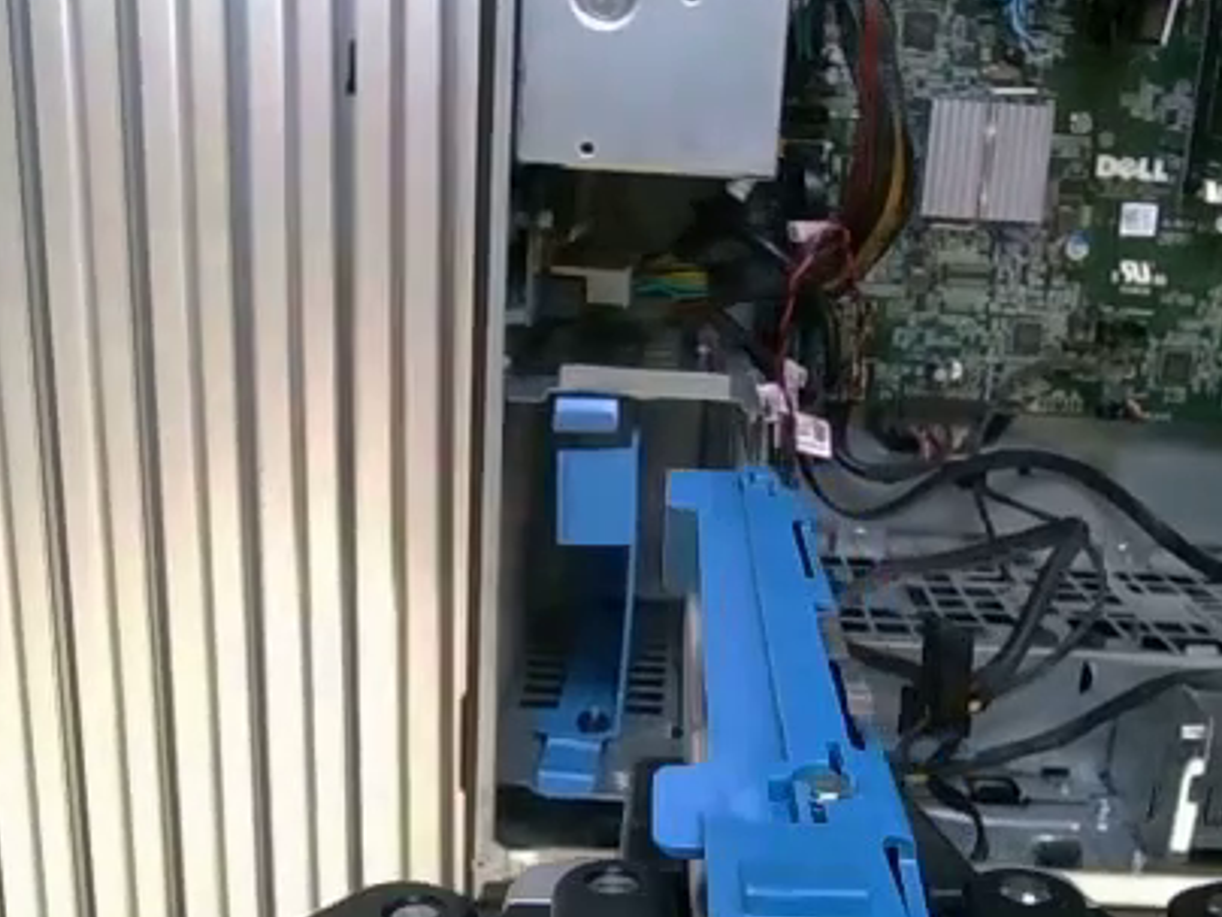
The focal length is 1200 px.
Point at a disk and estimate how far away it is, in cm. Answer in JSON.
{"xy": [778, 730], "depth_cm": 13.4}
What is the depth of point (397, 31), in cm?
46.4
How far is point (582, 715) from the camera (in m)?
0.379
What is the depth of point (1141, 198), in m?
0.445
